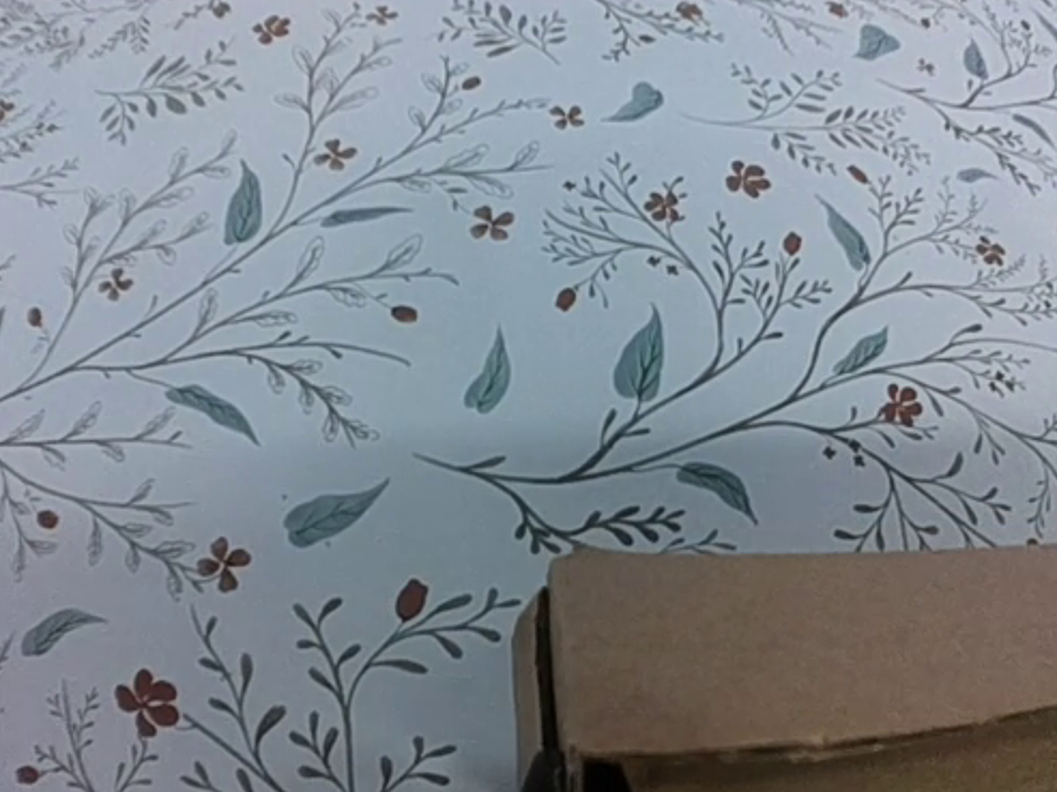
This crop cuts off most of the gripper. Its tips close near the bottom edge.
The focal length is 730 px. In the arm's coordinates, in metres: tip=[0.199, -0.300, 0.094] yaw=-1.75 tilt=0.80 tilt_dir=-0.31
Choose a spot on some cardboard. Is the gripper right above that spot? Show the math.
Cardboard: pixel (841, 732)
Spot straight below the gripper: (575, 784)
Offset right in the image ≈ 0.023 m
Offset up in the image ≈ 0.008 m
Image right, in the arm's axes = (cos(yaw), sin(yaw)) = (cos(-1.75), sin(-1.75)) = (-0.178, -0.984)
Image up, in the arm's axes = (-sin(yaw), cos(yaw)) = (0.984, -0.178)
Move = offset right × image right + offset up × image up = 0.023 × (-0.178, -0.984) + 0.008 × (0.984, -0.178) = (0.004, -0.024) m
New position = tip + move = (0.199, -0.300) + (0.004, -0.024) = (0.203, -0.324) m
Length of the move = √(0.004² + (-0.024)²) = 0.024 m
Lined up (within 0.02 m)? 0.024 ≥ 0.02, so no
